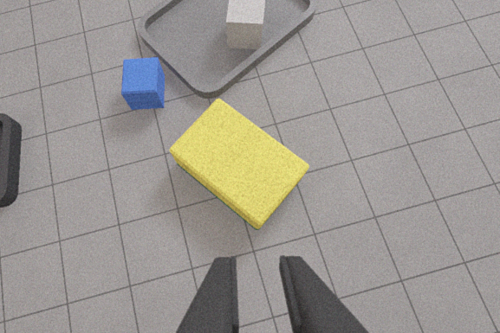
What's the left/right, up/down, in/out move that gets the jaws onto the block at pixel (143, 83)?
Options: 3 inches to the left; 1 inch up; 7 inches forward | 3 inches to the right; 1 inch up; 7 inches forward | 3 inches to the left; 1 inch down; 7 inches forward | 3 inches to the right; 1 inch down; 7 inches forward
3 inches to the left; 1 inch up; 7 inches forward
find the forward offset of the block at pixel (245, 20) from the fingertips along the gripper's axis
Options: 48 inches | 8 inches | 14 inches | 26 inches
8 inches
Based on this wrist cam shot, is the tray at pixel (202, 31) left of where the TCP is now?
Options: No | Yes
Yes
What's the remaining forward stroke to the tray at pixel (202, 31)?
Options: 6 inches | 9 inches
9 inches
Please say if point (406, 278) is on the left or right of the tool.
Options: left | right
right
Please say if point (162, 245) is on the left or right of the tool.
Options: right | left
left
